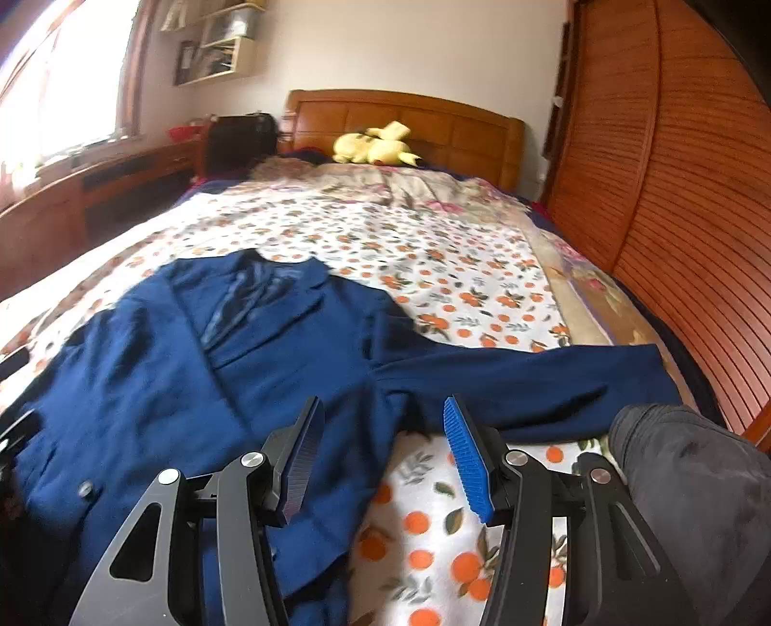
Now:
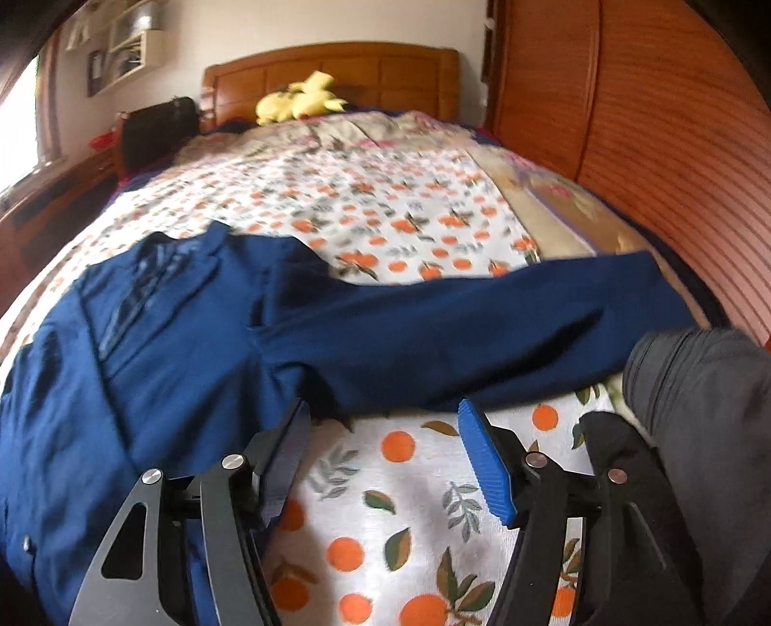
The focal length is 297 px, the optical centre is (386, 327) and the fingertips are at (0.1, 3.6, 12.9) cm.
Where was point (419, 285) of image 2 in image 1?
[482, 352]
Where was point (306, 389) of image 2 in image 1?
[407, 409]
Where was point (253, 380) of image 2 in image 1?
[368, 398]
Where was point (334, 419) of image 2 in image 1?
[419, 432]
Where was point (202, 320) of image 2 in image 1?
[311, 342]
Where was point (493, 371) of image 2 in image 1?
[525, 418]
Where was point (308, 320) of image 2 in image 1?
[409, 363]
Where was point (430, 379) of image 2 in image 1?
[486, 417]
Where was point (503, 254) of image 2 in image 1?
[543, 336]
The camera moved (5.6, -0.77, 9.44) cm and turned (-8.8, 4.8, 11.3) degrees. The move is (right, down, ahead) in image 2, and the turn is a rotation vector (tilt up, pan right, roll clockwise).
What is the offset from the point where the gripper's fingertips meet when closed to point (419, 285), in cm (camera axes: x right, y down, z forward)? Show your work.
In image 1: (482, 352)
Lens distortion: too large to triangulate
Depth ≈ 25.9 cm
Right of the camera = (x − centre x) × depth ÷ focal length = (419 − 386) × 25.9 ÷ 297 = 2.9 cm
Down from the camera = (y − centre y) × depth ÷ focal length = (285 − 327) × 25.9 ÷ 297 = -3.7 cm
From the fingertips = (right, down, depth) − fingertips = (2.9, -3.7, 25.9) − (0.1, 3.6, 12.9) = (2.8, -7.3, 13.0) cm
Between the fingers? no
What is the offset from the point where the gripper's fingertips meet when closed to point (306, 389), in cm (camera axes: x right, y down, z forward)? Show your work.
In image 1: (407, 409)
Lens distortion: small
Without the rotation = (407, 409) rotated by (8.8, -4.8, -11.3) degrees = (393, 359)
Disparity in x = 393 − 306 = 87 px
Pixels from centre = 393 − 386 = 7 px
Depth = (focal length × move right − pixels from centre × move ahead) ÷ disparity = (297 × 5.6 − 7 × 9.44) ÷ 87 = (1663.2 − 66.08) ÷ 87 = 1597.12 ÷ 87 = 18.4 cm
Right of the camera ≈ -5.1 cm
Down from the camera ≈ 4.0 cm
From the fingertips = (right, down, depth) − fingertips = (-5.1, 4.0, 18.4) − (0.1, 3.6, 12.9) = (-5.2, 0.4, 5.5) cm
Between the fingers? no
